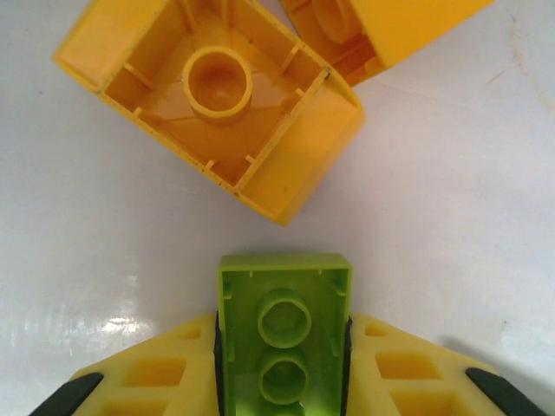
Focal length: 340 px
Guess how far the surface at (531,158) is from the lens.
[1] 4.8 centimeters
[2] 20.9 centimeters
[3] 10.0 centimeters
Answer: 3
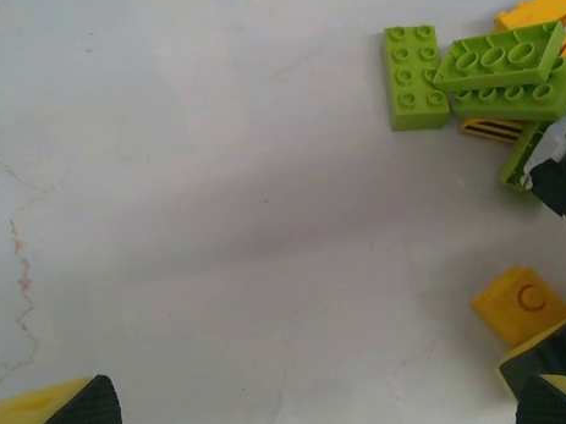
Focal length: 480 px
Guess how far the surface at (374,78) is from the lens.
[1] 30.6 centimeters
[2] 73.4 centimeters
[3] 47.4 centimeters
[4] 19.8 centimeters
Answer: 1
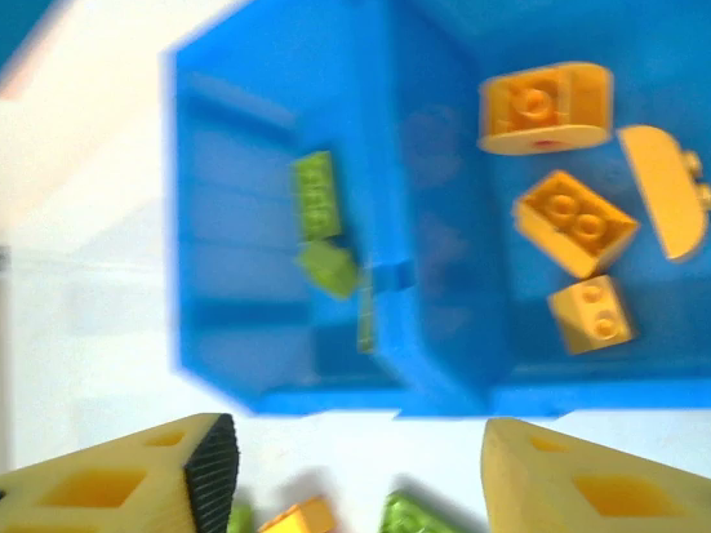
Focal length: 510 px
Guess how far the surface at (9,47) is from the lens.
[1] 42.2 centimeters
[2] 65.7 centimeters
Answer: 1
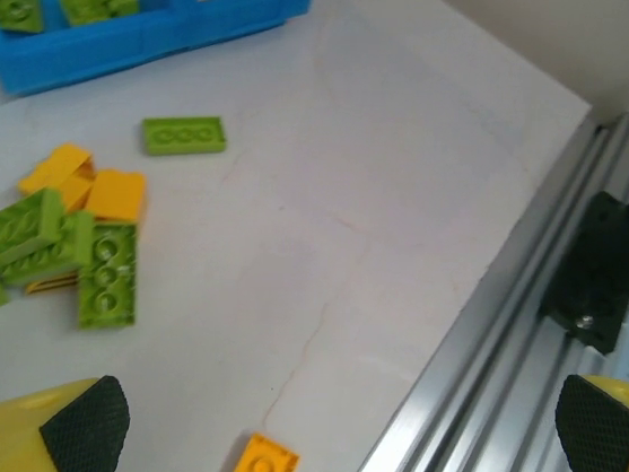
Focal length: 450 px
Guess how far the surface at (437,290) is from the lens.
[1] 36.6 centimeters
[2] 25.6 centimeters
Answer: 1
